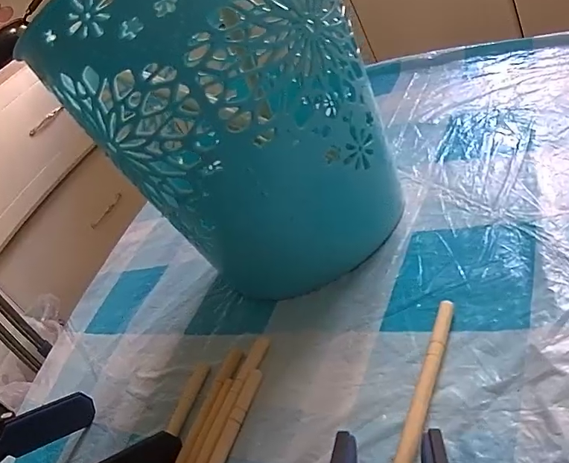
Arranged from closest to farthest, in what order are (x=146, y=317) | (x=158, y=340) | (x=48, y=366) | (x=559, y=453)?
(x=559, y=453) < (x=158, y=340) < (x=146, y=317) < (x=48, y=366)

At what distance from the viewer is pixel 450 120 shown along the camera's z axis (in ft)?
0.855

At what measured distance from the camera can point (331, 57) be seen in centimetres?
16.4

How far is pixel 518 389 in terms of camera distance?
11.5 cm

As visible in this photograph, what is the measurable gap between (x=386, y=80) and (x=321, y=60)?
0.216m

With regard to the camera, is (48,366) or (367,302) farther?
(48,366)

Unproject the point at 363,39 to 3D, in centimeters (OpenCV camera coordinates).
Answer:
(17.1, -49.4, 108.7)

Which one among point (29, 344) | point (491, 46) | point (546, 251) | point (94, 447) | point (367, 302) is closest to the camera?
point (546, 251)

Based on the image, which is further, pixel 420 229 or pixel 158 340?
pixel 158 340

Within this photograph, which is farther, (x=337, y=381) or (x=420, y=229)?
(x=420, y=229)

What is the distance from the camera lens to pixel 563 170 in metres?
0.180

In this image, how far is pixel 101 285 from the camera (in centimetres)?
33.5

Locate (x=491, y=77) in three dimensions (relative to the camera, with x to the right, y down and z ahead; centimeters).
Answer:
(13.4, -11.3, 28.3)

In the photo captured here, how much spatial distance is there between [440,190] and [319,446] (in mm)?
134

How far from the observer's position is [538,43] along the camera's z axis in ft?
0.978

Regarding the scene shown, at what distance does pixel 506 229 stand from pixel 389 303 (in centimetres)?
5.7

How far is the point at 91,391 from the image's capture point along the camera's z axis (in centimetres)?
23.7

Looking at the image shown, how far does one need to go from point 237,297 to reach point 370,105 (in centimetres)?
11.1

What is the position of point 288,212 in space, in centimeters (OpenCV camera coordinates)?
(0.1, -0.7, 17.8)

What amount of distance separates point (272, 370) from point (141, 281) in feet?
0.525

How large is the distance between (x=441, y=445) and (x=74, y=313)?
30.5cm

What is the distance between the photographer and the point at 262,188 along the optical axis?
0.557ft

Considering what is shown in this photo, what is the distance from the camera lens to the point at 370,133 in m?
0.187
